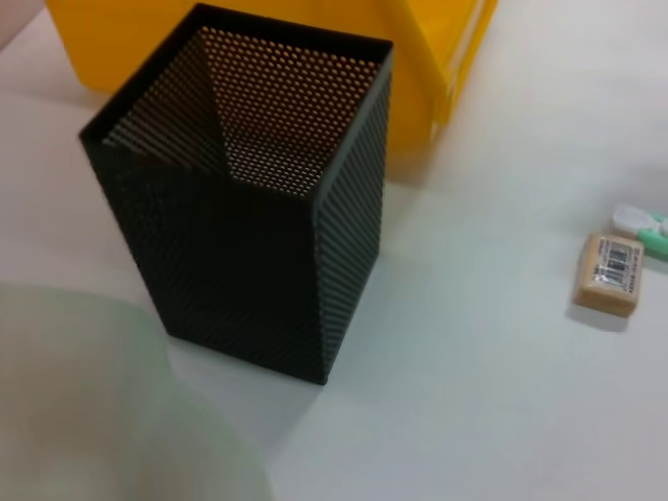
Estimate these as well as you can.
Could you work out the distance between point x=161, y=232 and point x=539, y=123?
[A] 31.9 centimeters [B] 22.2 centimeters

[B]

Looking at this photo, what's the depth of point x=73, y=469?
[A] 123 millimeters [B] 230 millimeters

[B]

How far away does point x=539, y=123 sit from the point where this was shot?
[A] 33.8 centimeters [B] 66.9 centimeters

[A]

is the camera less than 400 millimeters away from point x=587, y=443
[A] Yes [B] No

[A]

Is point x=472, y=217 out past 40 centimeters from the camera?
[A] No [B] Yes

[A]

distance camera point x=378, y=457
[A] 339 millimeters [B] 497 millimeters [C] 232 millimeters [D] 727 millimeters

[C]

